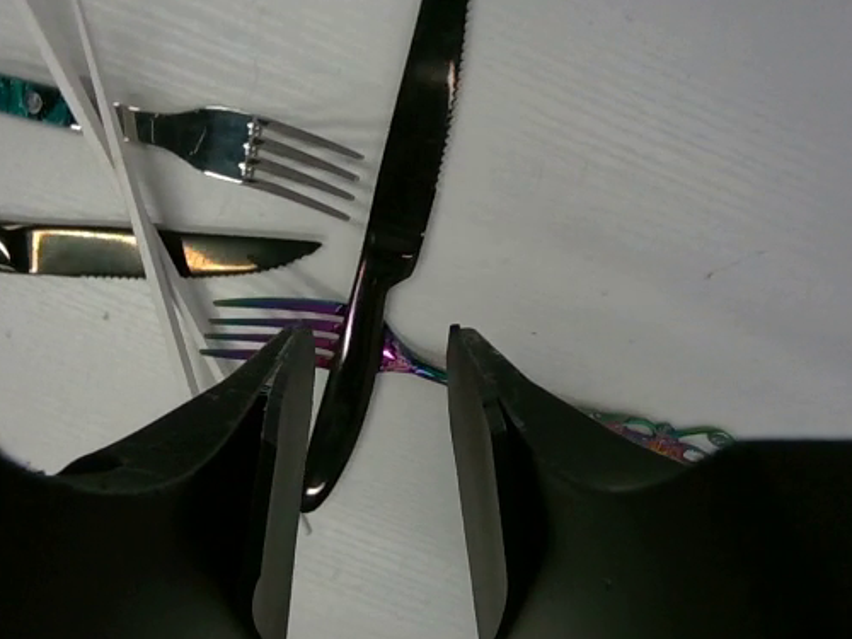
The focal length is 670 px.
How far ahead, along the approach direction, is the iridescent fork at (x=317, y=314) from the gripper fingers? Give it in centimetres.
Roughly 5.7 cm ahead of the tips.

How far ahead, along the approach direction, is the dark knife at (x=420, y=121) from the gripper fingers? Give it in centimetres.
Roughly 9.2 cm ahead of the tips.

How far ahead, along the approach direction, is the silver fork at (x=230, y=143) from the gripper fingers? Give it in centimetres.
Roughly 9.2 cm ahead of the tips.

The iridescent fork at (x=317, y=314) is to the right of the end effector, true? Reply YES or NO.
NO

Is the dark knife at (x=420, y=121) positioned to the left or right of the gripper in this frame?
I'd say right.

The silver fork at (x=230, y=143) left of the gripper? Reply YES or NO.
YES

